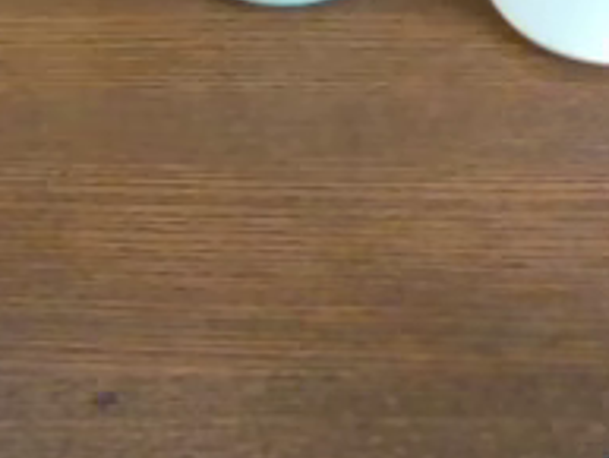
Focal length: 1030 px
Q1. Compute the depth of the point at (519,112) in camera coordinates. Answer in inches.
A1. Close to 10.0 inches.

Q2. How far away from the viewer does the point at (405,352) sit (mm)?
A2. 223 millimetres or so.

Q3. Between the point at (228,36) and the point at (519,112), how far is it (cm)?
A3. That's roughly 7.1 centimetres.

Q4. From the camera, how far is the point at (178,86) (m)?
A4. It's 0.249 metres away.

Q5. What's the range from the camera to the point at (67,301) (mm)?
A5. 221 millimetres, roughly.

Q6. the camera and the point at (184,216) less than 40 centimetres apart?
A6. Yes.

